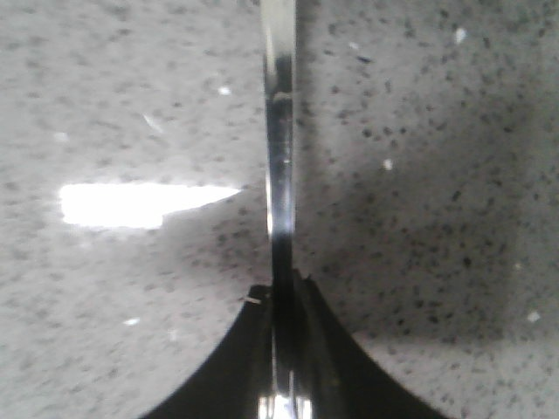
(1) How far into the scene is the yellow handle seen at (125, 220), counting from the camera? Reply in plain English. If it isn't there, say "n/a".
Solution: n/a
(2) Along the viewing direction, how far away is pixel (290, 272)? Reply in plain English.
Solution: Approximately 0.108 m.
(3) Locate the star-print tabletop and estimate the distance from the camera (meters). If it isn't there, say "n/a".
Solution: n/a
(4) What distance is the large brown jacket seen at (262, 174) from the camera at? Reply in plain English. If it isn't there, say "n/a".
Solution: n/a
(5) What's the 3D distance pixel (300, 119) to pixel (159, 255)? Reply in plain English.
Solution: Straight line: 0.060 m.
